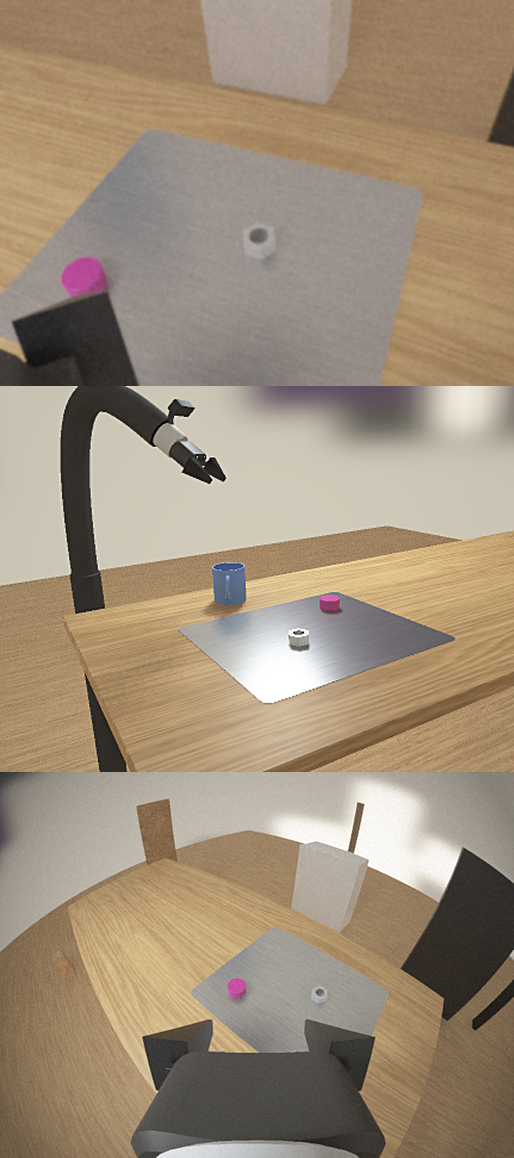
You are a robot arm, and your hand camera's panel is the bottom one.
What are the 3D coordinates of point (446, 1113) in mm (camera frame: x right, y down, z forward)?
(1432, 1128, 870)

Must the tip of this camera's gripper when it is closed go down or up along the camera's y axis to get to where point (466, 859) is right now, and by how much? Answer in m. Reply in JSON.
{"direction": "up", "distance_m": 0.720}

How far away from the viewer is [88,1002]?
1.481 m

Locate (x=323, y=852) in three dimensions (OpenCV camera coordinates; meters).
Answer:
(0.615, -1.048, 1.733)

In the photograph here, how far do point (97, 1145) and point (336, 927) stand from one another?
279.8 cm

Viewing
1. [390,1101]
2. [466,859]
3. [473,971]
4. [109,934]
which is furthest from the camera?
[473,971]

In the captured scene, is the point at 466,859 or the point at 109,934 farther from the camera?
the point at 466,859

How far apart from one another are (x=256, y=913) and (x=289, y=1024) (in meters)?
0.460

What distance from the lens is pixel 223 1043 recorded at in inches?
17.94

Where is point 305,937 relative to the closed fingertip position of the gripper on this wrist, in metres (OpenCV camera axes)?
(0.164, -0.143, 0.550)

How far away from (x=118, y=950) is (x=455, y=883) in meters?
1.908

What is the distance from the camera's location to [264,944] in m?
0.679

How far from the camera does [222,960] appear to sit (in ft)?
2.059

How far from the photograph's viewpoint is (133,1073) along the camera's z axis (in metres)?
1.147

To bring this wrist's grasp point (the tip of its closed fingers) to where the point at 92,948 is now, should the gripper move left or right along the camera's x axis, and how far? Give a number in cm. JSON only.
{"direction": "left", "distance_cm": 63.3}

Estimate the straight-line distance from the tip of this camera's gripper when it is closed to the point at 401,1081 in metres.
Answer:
0.467

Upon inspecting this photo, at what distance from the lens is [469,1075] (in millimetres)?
1026

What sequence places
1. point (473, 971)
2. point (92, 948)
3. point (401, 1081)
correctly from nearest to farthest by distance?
point (401, 1081) < point (92, 948) < point (473, 971)

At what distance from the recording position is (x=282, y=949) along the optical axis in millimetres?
663

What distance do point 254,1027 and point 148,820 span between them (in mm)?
1427

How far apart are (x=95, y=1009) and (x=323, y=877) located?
241.5cm

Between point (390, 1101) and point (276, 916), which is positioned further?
point (276, 916)

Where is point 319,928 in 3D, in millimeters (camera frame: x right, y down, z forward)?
(230, -133, 750)

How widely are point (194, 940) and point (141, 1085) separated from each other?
1104 mm

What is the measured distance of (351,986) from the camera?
57.3cm

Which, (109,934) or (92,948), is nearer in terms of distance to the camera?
(92,948)

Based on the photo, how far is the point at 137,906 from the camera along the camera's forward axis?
0.839 meters
